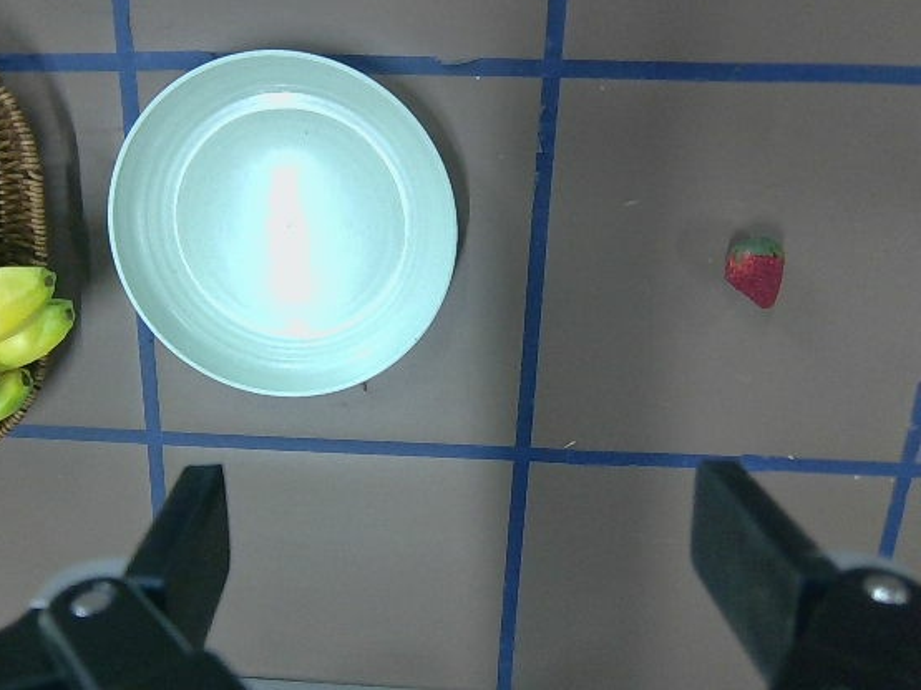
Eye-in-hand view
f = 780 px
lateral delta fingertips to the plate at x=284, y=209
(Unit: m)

About 0.09m to the left.

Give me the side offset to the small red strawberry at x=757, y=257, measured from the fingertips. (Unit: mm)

Around 176mm to the right.

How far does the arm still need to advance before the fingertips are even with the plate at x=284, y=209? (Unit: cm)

Around 30cm to go.

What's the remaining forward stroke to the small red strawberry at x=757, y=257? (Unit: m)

About 0.28m, forward only.

